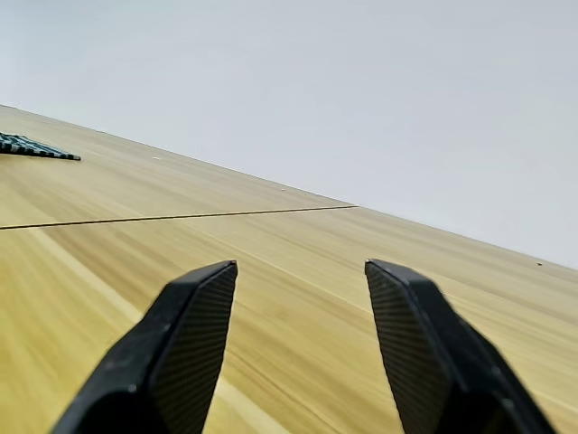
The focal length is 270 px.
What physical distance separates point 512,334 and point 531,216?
371 millimetres

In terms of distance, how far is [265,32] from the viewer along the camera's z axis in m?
0.628

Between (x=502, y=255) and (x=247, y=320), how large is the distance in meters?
0.500

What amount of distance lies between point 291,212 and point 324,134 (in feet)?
0.834

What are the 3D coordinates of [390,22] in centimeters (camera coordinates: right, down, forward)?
(18.9, -40.6, 52.5)

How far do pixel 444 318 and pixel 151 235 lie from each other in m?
0.281

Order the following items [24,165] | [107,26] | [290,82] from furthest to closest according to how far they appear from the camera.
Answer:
[107,26]
[290,82]
[24,165]

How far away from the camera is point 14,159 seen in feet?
1.388

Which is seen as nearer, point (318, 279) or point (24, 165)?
point (318, 279)

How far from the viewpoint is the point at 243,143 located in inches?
28.44

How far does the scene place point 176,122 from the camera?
783 millimetres

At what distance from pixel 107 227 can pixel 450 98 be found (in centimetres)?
59.0

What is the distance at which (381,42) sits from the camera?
539 mm

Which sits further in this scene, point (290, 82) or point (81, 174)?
point (290, 82)

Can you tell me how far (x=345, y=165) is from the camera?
0.634 m

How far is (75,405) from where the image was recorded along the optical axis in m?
0.047

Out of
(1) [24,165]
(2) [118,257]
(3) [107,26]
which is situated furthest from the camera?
(3) [107,26]

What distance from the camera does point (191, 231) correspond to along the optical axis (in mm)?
307

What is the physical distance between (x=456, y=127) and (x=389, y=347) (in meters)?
0.573

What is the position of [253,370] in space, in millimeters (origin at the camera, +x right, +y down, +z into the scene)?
(-21, 73, 147)

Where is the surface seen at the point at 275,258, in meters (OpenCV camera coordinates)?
(-0.017, 0.026, 0.286)

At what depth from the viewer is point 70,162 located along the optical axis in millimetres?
474

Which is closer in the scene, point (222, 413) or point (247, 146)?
point (222, 413)
